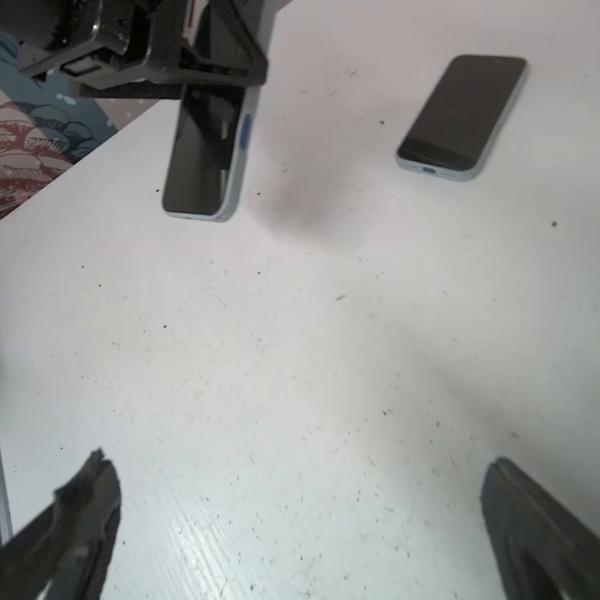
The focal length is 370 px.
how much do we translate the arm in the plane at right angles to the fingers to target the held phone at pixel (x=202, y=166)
Left by 6.2 centimeters; up by 3.4 centimeters
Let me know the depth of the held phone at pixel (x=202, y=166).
Approximately 23.6 centimeters
